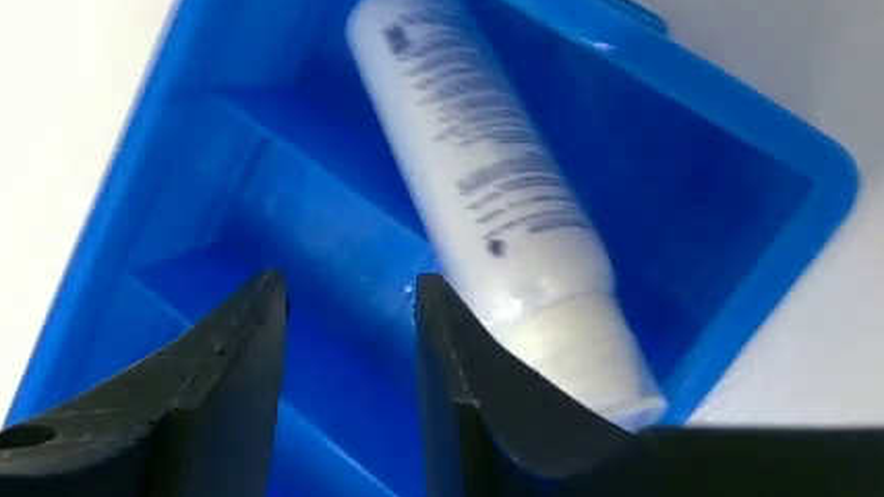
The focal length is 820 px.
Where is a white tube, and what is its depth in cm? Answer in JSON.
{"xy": [495, 162], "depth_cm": 23.1}
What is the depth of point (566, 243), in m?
0.216
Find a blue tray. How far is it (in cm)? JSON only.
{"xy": [733, 121], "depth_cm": 20.1}
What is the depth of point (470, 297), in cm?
22.4
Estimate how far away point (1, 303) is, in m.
0.440
